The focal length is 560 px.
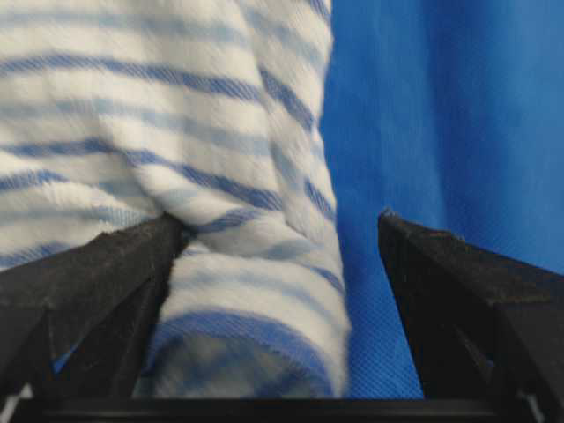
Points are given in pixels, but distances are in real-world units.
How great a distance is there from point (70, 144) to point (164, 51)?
0.116 feet

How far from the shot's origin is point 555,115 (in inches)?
7.22

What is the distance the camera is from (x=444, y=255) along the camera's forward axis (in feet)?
0.396

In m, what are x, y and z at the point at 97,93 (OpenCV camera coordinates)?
(-0.046, -0.030, 0.146)

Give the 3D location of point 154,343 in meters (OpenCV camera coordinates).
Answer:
(-0.028, 0.032, 0.133)

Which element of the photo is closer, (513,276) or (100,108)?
(513,276)

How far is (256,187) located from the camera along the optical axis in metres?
0.149

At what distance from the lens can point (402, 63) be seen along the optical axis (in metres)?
0.184

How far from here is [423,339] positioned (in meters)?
0.132

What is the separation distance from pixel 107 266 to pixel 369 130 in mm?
99

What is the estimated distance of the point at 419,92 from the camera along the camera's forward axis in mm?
184

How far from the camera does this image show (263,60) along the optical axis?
155 mm

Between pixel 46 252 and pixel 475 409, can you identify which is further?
pixel 46 252

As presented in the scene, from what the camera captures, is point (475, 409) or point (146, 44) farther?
point (146, 44)

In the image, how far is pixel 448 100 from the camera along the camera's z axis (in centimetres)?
18.5

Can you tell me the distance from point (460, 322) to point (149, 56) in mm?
104

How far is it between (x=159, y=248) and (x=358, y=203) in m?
0.065

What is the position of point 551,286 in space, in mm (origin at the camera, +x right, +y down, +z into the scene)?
(50, 14, 100)

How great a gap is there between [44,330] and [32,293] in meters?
0.011

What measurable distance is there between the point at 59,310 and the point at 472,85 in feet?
0.486

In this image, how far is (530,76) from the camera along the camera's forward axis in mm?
185
